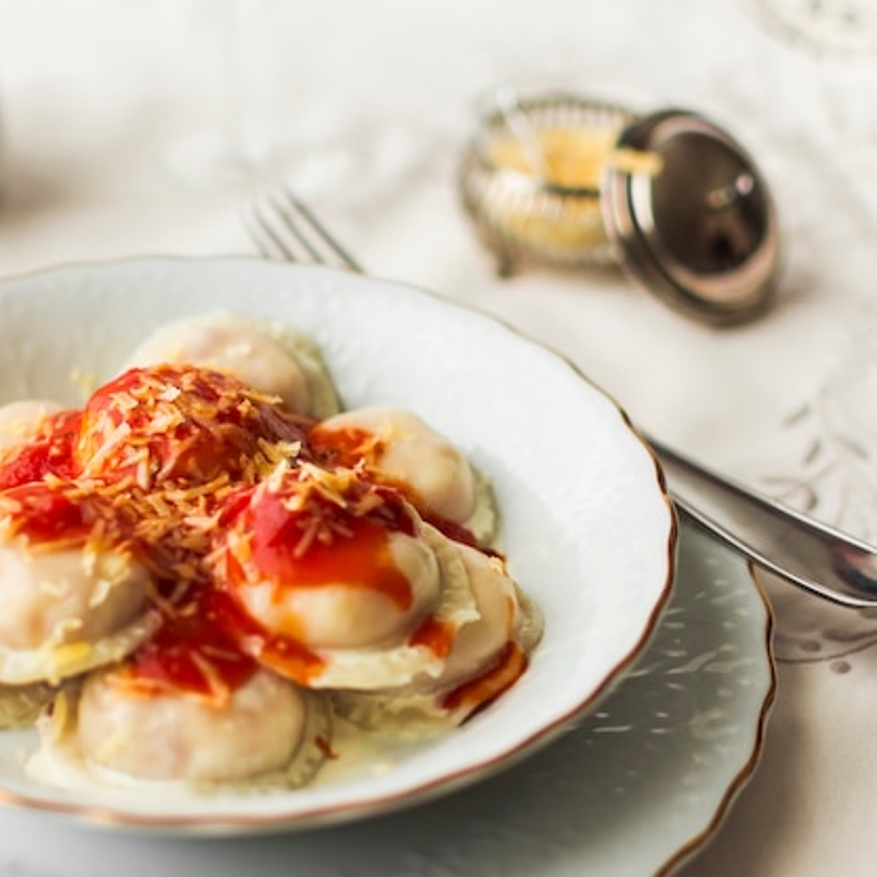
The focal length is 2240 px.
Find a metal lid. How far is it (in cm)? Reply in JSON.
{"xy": [692, 219], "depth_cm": 64.1}
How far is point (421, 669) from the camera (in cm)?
46.1
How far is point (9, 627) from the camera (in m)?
0.458
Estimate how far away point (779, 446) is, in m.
0.595
